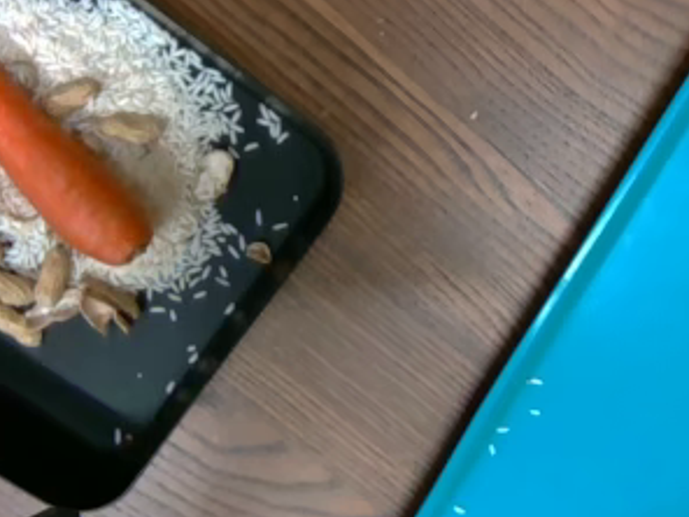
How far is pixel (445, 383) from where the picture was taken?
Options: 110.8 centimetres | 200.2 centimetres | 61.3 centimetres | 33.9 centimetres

33.9 centimetres

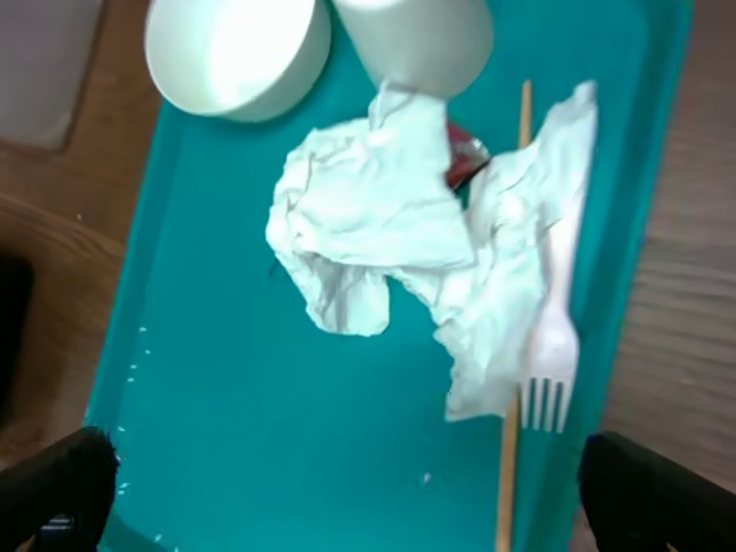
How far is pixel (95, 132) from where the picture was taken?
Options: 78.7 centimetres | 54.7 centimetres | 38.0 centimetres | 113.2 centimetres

38.0 centimetres

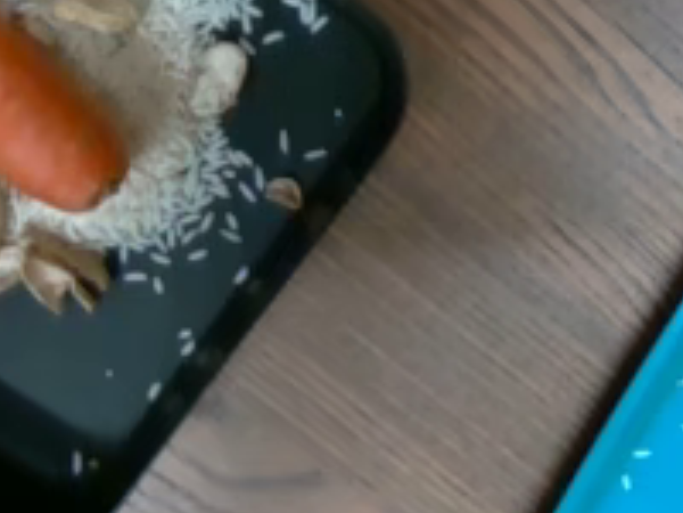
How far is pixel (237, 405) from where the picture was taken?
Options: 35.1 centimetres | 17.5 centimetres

35.1 centimetres

